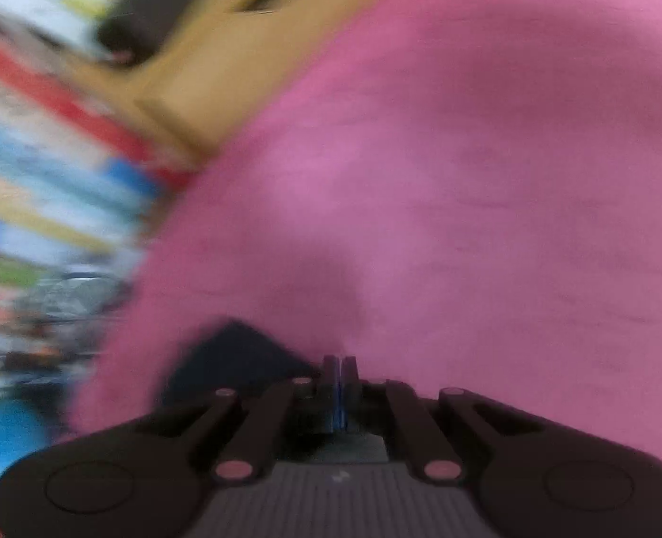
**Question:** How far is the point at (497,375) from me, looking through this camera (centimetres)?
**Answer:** Approx. 15.1 cm

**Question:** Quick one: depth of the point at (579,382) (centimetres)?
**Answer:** Approx. 13.6 cm

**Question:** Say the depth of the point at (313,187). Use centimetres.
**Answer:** Approx. 21.0 cm

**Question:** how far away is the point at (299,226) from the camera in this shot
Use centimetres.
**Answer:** Approx. 20.7 cm

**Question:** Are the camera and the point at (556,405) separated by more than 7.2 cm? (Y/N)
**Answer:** Y

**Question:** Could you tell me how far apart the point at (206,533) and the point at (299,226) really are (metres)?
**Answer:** Approx. 0.179 m

